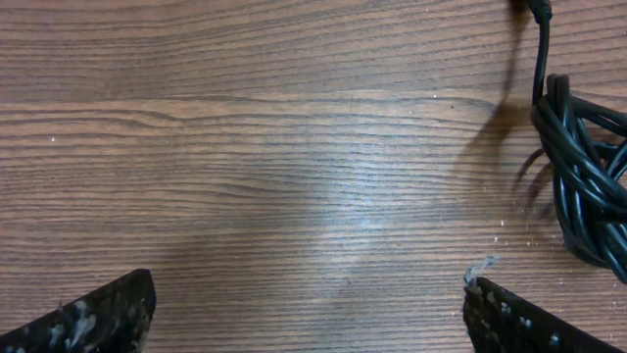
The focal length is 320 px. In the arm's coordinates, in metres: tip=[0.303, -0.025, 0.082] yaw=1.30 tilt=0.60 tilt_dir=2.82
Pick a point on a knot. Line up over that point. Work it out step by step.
Knot: at (582, 188)
Spot straight below the gripper: (306, 257)
Offset right in the image ≈ 0.120 m
Offset up in the image ≈ 0.036 m
Image right, in the arm's axes = (cos(yaw), sin(yaw)) = (cos(1.30), sin(1.30)) = (0.267, 0.964)
Image up, in the arm's axes = (-sin(yaw), cos(yaw)) = (-0.964, 0.267)
Move = offset right · image right + offset up · image up = 0.120 · (0.267, 0.964) + 0.036 · (-0.964, 0.267) = (-0.003, 0.125) m
New position = tip + move = (0.303, -0.025) + (-0.003, 0.125) = (0.300, 0.100) m
Distance to move = √((-0.003)² + 0.125²) = 0.125 m
Lined up before moving (within 0.02 m)? 0.125 ≥ 0.02, so no
